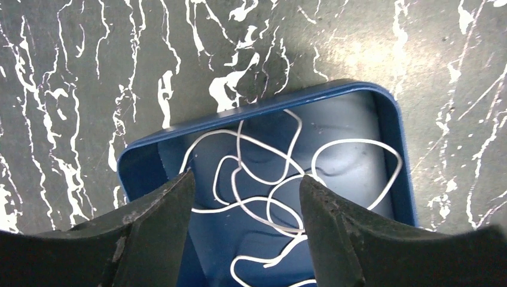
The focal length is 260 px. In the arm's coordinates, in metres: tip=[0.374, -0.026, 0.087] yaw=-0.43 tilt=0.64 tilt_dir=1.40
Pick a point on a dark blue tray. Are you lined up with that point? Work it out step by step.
Dark blue tray: at (360, 113)
Going straight down, the gripper lands at: (261, 146)
Offset right in the image ~ 0.073 m
Offset up in the image ~ 0.029 m
Image right, in the arm's axes = (cos(yaw), sin(yaw)) = (cos(-0.43), sin(-0.43)) = (0.909, -0.417)
Image up, in the arm's axes = (-sin(yaw), cos(yaw)) = (0.417, 0.909)
Move = offset right * image right + offset up * image up = 0.073 * (0.909, -0.417) + 0.029 * (0.417, 0.909) = (0.078, -0.004) m
Goal = tip + move = (0.374, -0.026) + (0.078, -0.004) = (0.452, -0.030) m
Distance to move = sqrt(0.078**2 + (-0.004)**2) = 0.078 m
Lined up (within 0.02 m)? 0.078 >= 0.02, so no
